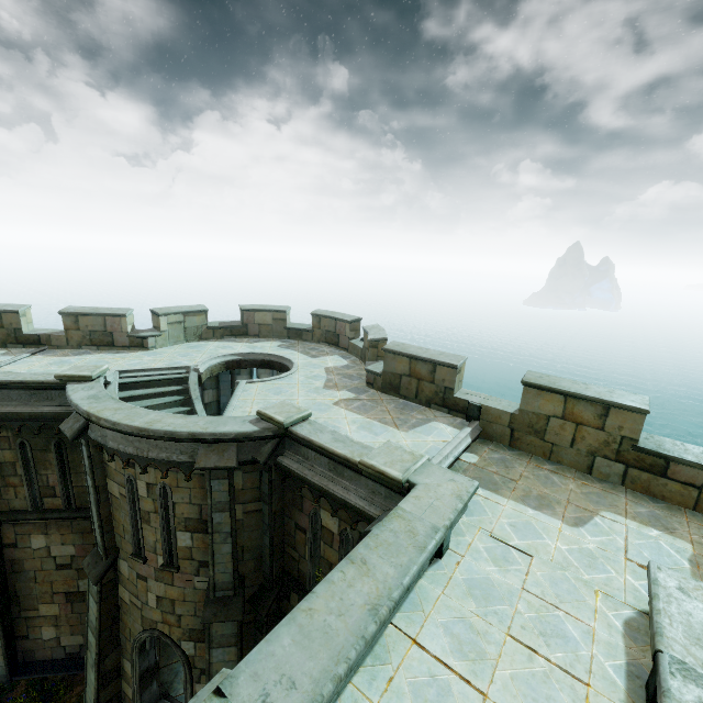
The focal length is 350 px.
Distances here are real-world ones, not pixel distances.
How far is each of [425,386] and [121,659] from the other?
495 inches

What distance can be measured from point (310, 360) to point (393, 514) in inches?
352

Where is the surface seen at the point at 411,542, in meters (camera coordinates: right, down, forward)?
(0.84, 2.68, 4.95)

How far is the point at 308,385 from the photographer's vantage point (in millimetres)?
11273

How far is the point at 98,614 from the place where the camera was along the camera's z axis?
991cm

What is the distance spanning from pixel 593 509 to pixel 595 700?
3.72m

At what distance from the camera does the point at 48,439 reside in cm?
1069

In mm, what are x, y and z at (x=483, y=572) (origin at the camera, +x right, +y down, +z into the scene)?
(1961, 3279, 5207)

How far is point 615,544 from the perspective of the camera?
5.93 m

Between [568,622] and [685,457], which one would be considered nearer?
[568,622]

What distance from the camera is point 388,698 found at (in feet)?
12.0

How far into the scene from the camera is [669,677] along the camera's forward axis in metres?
3.46

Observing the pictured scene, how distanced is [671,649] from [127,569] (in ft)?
39.0

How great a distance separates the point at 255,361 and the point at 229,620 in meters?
8.44

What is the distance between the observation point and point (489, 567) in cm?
532

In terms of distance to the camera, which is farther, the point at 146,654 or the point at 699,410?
the point at 699,410

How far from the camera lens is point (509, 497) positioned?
22.8 ft

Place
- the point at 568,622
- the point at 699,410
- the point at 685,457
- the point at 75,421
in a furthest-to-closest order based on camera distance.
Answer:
the point at 699,410 > the point at 75,421 > the point at 685,457 > the point at 568,622

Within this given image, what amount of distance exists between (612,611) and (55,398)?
534 inches

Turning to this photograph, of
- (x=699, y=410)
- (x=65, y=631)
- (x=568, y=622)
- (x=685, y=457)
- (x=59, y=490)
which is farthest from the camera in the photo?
(x=699, y=410)

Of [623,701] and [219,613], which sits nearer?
[623,701]

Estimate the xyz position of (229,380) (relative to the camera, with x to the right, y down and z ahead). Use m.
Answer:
(-5.87, 1.40, 16.86)

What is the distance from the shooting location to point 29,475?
10969 millimetres
